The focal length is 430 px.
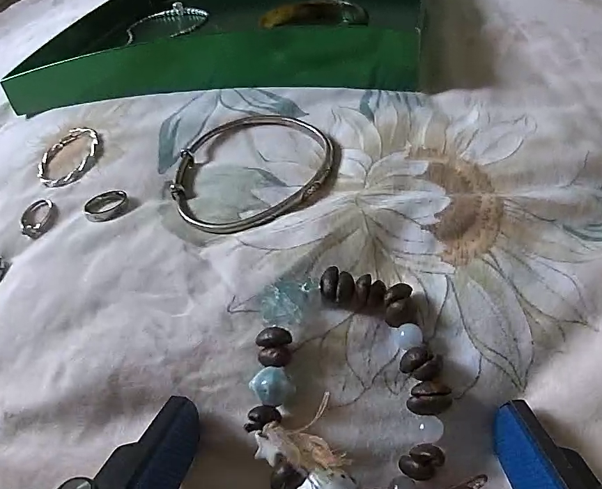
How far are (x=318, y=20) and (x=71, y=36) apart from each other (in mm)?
226

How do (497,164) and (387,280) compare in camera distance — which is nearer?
(387,280)

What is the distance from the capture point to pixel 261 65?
8.33 inches

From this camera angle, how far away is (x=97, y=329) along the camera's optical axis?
0.13 meters

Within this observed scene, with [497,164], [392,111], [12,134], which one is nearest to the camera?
[497,164]

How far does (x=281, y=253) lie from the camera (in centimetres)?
14.1

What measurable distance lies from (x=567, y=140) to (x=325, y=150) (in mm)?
107

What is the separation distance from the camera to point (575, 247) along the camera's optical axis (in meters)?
0.12

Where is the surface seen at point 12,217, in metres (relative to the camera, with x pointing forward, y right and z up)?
(0.189, -0.152, 0.018)

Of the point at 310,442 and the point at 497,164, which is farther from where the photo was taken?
the point at 497,164

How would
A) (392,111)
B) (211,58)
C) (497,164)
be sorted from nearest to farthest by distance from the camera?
(497,164)
(392,111)
(211,58)

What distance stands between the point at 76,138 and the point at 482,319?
0.756 feet

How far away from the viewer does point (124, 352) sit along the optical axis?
125 millimetres

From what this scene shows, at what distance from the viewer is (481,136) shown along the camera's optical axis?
0.17 m

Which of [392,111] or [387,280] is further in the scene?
[392,111]

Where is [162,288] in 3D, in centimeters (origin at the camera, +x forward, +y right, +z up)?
(13.9, -4.7, -1.4)

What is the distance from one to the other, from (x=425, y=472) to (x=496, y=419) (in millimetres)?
23

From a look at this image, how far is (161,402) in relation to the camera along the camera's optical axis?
0.11 meters

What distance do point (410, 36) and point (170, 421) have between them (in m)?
0.18

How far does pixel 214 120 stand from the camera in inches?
8.13

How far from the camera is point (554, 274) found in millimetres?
118

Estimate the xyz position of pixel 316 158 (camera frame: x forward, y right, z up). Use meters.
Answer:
(0.173, 0.006, 0.035)

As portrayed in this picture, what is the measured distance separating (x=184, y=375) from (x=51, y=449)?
53mm
